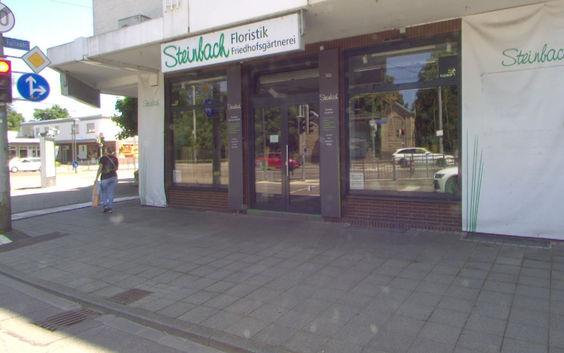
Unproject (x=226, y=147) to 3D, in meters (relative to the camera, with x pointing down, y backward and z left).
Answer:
(-0.67, -9.79, 1.32)

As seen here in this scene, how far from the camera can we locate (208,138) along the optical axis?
9.90m

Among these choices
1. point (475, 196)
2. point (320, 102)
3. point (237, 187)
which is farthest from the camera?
point (237, 187)

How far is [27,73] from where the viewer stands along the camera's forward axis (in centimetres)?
868

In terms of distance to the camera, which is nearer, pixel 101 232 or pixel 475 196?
pixel 475 196

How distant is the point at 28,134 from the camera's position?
70531mm

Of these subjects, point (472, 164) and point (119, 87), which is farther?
point (119, 87)

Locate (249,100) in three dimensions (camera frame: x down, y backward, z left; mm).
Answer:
(-1579, -8659, 682)

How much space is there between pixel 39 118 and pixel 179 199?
85248 millimetres

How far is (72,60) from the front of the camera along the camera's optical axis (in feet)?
29.7

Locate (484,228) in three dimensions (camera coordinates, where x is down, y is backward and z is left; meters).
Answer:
(0.78, -5.95, -3.13)

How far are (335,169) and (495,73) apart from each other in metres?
3.05

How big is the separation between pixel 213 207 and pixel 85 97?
5276 mm

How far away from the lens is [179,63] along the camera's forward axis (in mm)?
7216

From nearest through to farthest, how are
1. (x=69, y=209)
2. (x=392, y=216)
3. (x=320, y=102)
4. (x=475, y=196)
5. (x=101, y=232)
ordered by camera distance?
(x=475, y=196) < (x=392, y=216) < (x=320, y=102) < (x=101, y=232) < (x=69, y=209)

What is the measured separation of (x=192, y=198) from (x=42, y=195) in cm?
864

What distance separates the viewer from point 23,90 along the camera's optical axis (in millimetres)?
8642

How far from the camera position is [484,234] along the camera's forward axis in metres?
5.95

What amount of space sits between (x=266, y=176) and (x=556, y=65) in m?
5.49

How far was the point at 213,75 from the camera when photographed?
921 centimetres

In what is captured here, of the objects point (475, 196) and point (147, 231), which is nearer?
point (475, 196)

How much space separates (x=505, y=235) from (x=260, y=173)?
515cm

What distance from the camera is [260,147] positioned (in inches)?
356
